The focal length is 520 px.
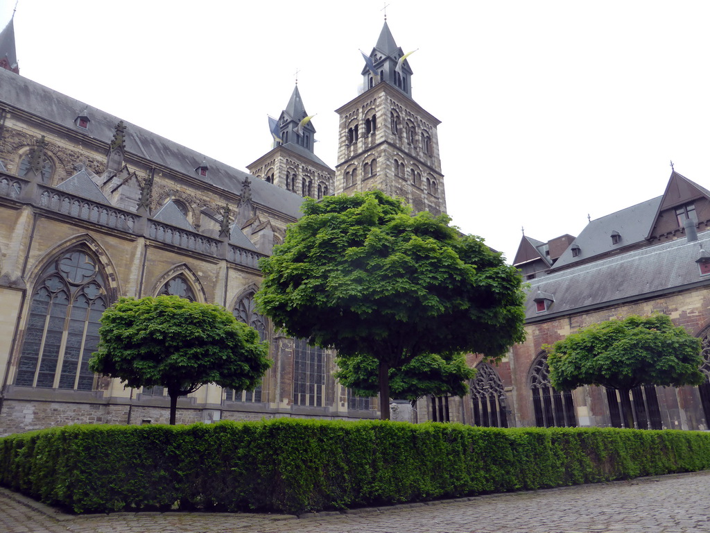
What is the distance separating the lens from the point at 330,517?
7.54m

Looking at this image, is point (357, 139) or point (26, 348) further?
point (357, 139)

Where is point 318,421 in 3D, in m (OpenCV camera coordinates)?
(-0.58, 2.47, 8.23)

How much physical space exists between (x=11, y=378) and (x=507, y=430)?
13924 millimetres

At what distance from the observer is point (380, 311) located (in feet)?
38.4

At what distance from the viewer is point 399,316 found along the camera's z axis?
445 inches

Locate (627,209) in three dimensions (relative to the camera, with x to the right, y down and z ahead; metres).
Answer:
(21.60, -4.48, 40.94)

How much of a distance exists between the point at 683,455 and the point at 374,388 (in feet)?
32.0

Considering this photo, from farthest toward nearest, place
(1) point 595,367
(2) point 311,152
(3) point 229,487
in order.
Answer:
1. (2) point 311,152
2. (1) point 595,367
3. (3) point 229,487

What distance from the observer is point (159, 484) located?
25.4 feet

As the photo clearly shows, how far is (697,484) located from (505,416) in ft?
54.2

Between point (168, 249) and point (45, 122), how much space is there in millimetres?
10462

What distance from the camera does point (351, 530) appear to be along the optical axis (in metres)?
6.20

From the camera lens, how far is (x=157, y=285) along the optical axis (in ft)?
63.3

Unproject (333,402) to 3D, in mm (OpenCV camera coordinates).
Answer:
(-1001, 6418, 24422)

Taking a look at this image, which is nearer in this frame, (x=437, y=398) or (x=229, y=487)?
(x=229, y=487)

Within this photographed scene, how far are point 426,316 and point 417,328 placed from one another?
43 cm

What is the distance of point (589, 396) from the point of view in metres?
24.5

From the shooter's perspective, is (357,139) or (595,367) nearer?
(595,367)

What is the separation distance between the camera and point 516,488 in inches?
416

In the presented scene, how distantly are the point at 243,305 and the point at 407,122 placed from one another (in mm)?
26592

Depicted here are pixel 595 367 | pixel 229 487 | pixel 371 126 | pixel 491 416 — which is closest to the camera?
pixel 229 487

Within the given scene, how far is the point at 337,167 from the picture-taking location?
42.7m
